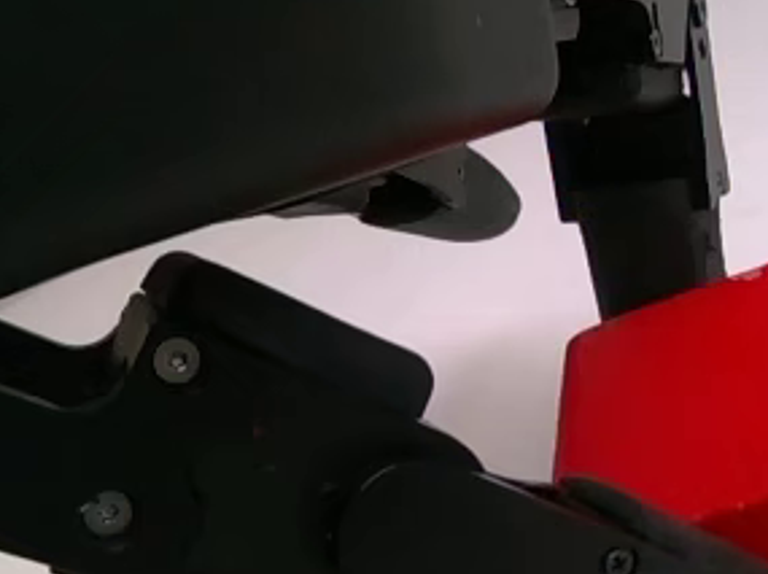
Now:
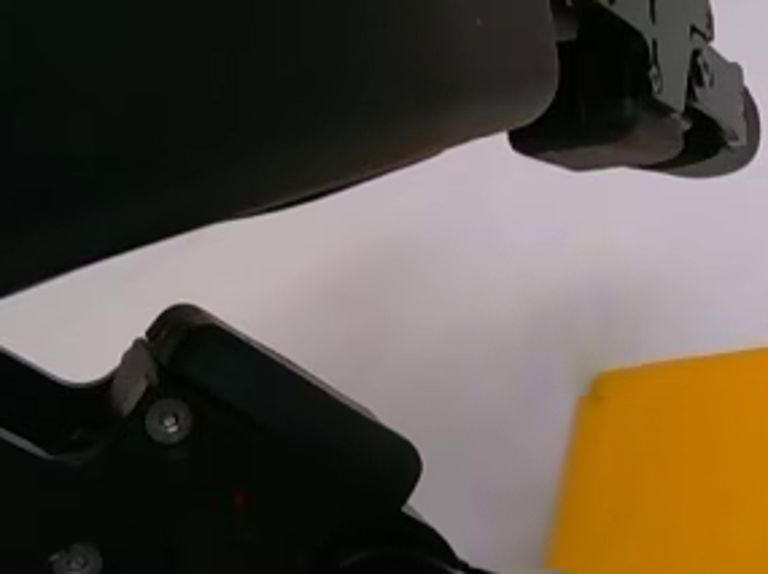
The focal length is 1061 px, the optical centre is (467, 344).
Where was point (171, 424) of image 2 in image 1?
on the gripper
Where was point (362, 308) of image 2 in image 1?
hidden
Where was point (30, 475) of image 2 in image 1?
on the gripper
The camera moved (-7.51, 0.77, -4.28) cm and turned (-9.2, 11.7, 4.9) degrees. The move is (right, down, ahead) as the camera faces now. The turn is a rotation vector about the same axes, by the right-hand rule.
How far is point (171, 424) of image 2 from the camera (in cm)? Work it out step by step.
Same point in image 1: it moves with the camera, so can't triangulate
Depth ≈ 8.2 cm
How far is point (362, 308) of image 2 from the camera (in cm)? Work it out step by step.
Same point in image 1: hidden, so can't triangulate
Depth ≈ 31.4 cm
